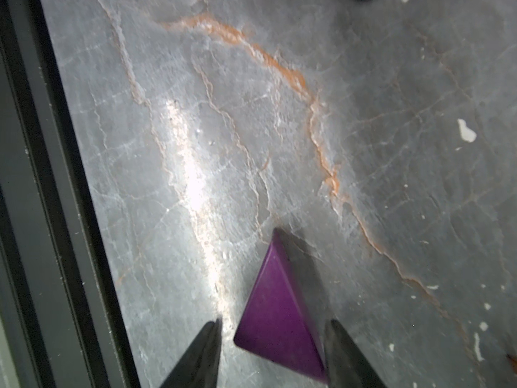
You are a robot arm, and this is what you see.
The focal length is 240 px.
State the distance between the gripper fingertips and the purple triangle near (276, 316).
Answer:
0.5cm in a straight line.
